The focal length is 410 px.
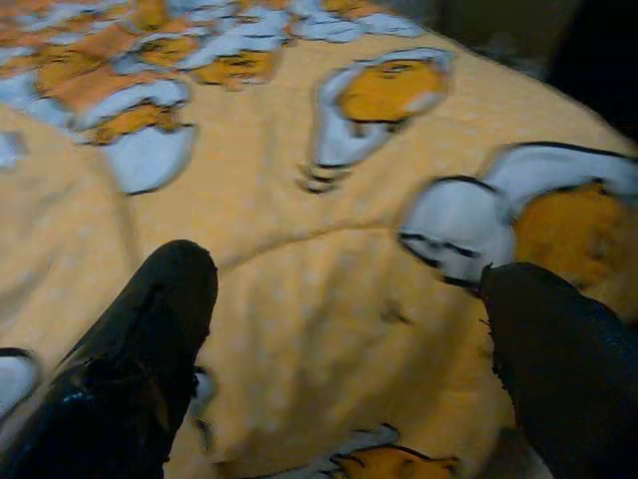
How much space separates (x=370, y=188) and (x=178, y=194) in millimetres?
175

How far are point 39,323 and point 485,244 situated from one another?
35.4 centimetres

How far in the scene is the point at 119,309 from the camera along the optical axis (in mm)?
69

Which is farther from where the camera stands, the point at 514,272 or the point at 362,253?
the point at 362,253

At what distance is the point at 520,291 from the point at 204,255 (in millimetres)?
72

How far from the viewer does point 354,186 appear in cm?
36.3

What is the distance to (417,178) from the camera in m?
0.36

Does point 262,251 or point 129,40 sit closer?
point 262,251

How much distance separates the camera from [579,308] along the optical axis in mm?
73

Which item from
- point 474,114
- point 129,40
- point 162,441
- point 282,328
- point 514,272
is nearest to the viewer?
point 162,441

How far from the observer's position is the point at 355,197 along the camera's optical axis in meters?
0.36

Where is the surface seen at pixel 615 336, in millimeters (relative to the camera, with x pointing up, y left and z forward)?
(-16, -48, 66)

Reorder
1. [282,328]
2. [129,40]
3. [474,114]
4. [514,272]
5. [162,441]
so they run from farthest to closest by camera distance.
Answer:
[129,40] → [474,114] → [282,328] → [514,272] → [162,441]

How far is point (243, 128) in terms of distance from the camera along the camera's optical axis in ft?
1.42

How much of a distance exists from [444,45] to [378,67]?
11.9cm

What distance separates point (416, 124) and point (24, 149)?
39.6cm

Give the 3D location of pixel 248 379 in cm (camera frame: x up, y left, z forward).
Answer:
(-11.3, 5.5, 32.0)

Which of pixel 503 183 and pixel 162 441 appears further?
pixel 503 183

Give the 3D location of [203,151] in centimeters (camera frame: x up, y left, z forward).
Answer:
(8.7, 11.8, 41.5)

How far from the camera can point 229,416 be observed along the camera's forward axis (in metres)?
0.32

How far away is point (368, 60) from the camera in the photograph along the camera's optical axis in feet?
1.68

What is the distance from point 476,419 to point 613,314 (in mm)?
421

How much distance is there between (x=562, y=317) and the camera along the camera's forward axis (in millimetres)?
73
